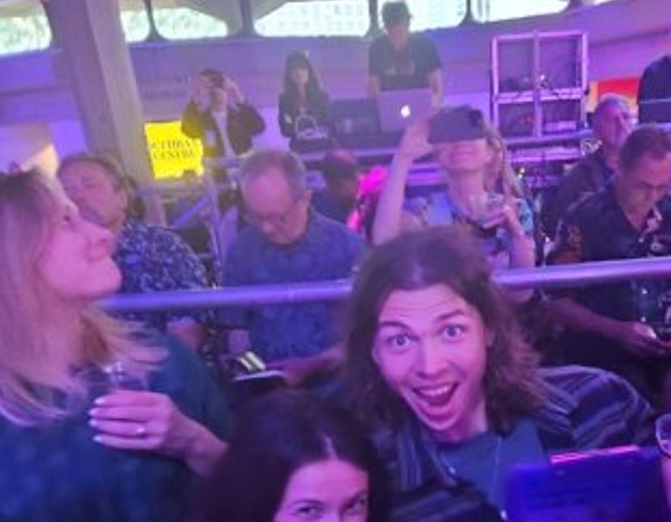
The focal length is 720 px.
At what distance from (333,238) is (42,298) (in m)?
1.71

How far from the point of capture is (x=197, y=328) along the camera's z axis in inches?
118

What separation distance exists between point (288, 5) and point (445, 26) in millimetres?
3774

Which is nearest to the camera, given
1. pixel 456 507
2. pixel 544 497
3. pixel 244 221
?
pixel 544 497

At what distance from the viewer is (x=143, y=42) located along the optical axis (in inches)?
694

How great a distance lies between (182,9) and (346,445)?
18311mm

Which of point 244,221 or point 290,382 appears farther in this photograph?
point 244,221

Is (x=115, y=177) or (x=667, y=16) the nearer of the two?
(x=115, y=177)

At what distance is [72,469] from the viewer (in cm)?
138

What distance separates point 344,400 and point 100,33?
7510 mm

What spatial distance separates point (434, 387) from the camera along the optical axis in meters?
1.40

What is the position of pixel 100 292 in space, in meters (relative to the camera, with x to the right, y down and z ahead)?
(-0.46, 0.08, 1.51)

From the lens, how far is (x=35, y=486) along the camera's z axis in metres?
1.36

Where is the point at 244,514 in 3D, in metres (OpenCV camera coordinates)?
(-0.15, 0.44, 1.21)

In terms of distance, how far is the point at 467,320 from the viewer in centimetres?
146

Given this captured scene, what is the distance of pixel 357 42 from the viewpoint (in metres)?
18.0

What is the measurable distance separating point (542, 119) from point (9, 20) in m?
15.6

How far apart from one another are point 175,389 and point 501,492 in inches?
28.6

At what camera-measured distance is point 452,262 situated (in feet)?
4.98

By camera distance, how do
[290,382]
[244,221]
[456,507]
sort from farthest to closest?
[244,221] → [290,382] → [456,507]

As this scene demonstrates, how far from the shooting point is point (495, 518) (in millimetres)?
1292

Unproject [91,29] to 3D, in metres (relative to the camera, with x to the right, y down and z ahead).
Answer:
(-2.38, -2.25, 8.17)
